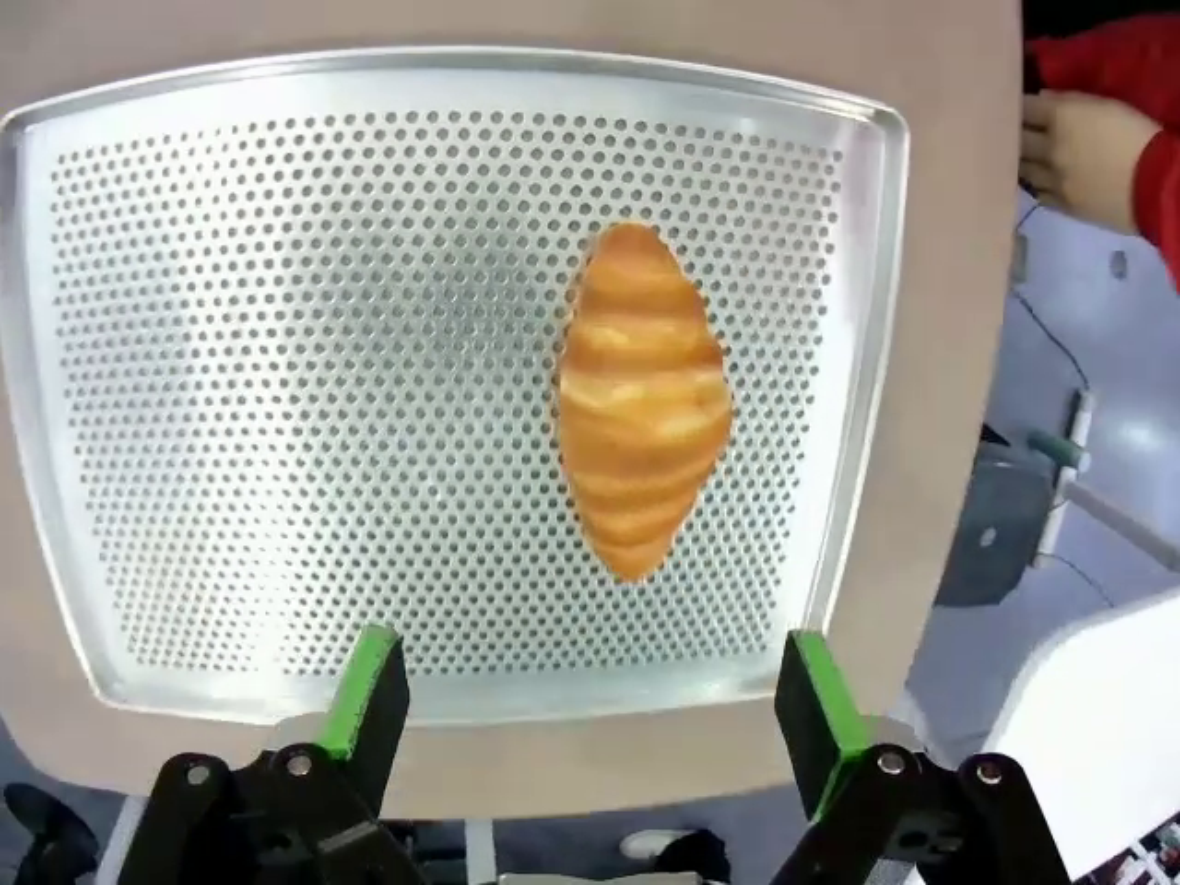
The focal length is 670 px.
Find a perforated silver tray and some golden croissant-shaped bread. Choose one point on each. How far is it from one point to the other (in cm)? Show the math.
Perforated silver tray: pixel (292, 271), depth ≈ 24.0 cm
Golden croissant-shaped bread: pixel (646, 410), depth ≈ 23.7 cm
Difference across the image ≈ 14.9 cm
Depth difference = 24.0 - 23.7 = 0.3 cm
Distance = √(difference across the image² + depth difference²) = √(14.9² + 0.3²) = 14.9 cm
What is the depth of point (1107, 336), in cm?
138.8
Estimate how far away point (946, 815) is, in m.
0.079
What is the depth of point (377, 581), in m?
0.294
